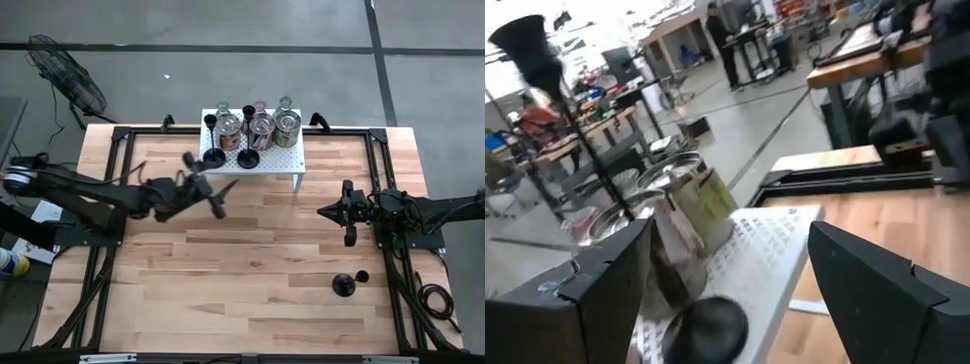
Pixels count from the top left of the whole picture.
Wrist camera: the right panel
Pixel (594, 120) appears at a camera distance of 3.76 meters.
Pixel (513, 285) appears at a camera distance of 2.89 meters.
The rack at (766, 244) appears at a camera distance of 0.35 meters.
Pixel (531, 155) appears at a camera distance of 3.37 meters.
